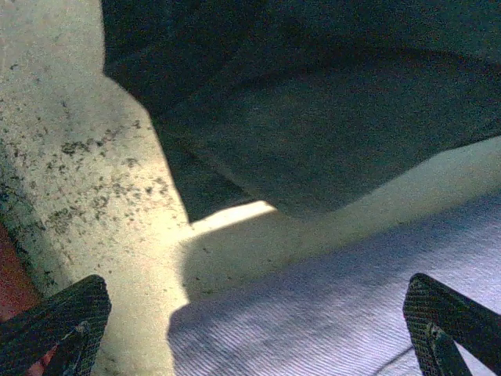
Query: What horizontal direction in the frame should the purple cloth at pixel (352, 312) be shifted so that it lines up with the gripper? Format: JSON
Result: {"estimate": "left"}
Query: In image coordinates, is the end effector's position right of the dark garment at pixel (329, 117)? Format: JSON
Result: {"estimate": false}
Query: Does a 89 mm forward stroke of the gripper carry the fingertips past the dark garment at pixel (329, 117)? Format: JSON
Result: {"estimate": true}
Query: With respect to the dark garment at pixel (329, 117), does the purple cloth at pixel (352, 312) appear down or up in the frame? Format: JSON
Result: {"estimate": "down"}
